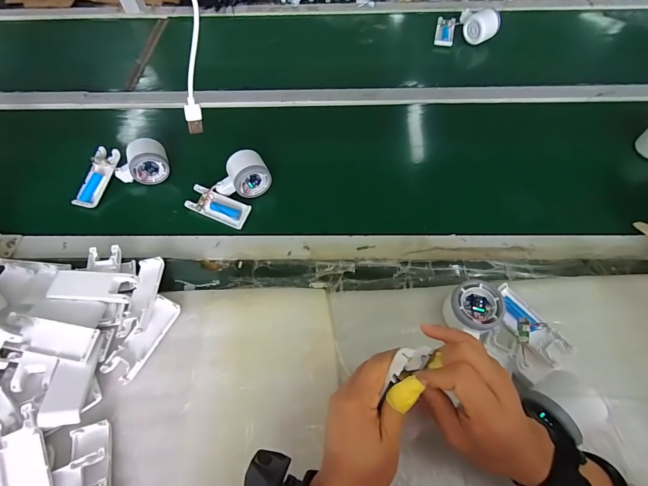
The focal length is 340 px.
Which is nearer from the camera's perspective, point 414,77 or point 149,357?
point 149,357

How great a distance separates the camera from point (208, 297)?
1.465 ft

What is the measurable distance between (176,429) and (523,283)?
0.457 meters

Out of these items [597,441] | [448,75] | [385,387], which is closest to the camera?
[385,387]

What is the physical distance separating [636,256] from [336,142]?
0.499 m

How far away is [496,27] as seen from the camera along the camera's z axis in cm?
71.1

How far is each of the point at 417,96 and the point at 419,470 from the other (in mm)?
610

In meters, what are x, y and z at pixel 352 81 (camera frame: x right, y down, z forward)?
(0.075, -0.415, 0.873)

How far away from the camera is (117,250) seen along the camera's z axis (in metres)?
0.459

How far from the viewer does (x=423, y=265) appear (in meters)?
0.470

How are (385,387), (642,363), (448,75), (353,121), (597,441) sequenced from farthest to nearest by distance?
1. (448,75)
2. (353,121)
3. (642,363)
4. (597,441)
5. (385,387)

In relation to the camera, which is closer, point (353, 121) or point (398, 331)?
point (398, 331)

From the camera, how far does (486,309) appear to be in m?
0.389

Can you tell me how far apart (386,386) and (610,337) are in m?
0.331

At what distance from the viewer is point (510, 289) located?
44.0 centimetres

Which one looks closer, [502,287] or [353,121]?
[502,287]

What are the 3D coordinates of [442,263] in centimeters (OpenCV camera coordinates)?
(16.5, 2.8, 47.1)

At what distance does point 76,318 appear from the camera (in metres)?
0.416

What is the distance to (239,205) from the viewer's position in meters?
0.527

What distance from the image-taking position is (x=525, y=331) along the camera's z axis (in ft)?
1.262

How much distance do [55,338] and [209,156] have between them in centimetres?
34.1

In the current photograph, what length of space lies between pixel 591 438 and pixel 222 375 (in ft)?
1.338

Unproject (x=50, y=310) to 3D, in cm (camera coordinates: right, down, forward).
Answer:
(-33.1, 8.3, 41.5)
